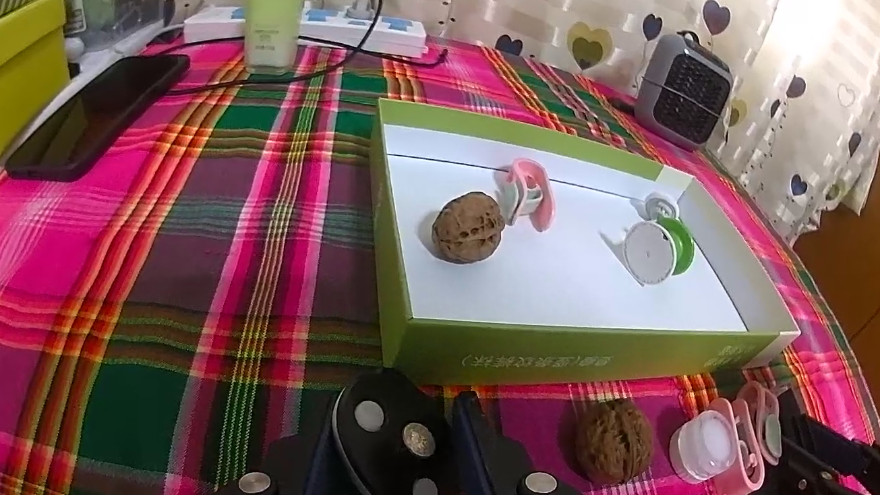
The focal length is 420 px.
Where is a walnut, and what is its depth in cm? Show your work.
Position in the image: (466, 230)
Edge pixels: (432, 240), (502, 217)
Span in the image = √((502 - 432)² + (240 - 217)²) = 74 px
Real span ≈ 3.0 cm
Depth = focal length · real span / span in the image = 420 · 3.0 / 74 = 17.0 cm
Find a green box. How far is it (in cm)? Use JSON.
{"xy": [717, 315], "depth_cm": 19.7}
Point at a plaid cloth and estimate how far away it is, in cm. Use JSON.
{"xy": [114, 337], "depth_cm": 12.6}
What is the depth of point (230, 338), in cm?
13.7
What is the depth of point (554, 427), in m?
0.136
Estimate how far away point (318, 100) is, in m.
0.263
